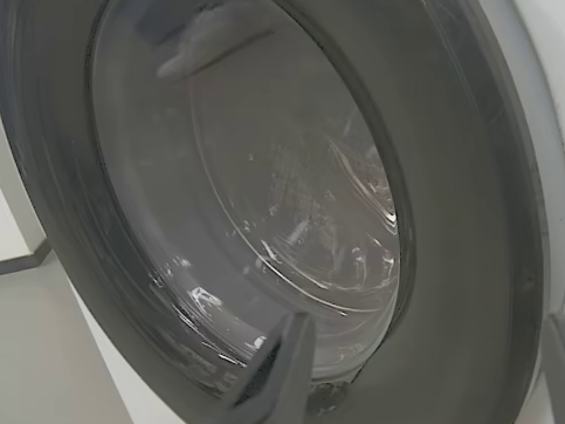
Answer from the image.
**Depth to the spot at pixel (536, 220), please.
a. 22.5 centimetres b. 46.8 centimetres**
a. 22.5 centimetres

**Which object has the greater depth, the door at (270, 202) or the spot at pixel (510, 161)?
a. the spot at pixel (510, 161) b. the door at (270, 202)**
b. the door at (270, 202)

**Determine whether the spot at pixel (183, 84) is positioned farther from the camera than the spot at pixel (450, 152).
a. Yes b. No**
a. Yes

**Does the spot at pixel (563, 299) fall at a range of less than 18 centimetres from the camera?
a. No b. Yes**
a. No

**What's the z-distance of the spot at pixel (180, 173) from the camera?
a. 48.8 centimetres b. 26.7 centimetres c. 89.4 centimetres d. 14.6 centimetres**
a. 48.8 centimetres

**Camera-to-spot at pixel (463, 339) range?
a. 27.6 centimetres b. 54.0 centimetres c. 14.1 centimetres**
a. 27.6 centimetres

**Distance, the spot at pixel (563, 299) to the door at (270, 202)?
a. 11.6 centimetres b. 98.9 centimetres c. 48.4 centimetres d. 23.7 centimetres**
d. 23.7 centimetres

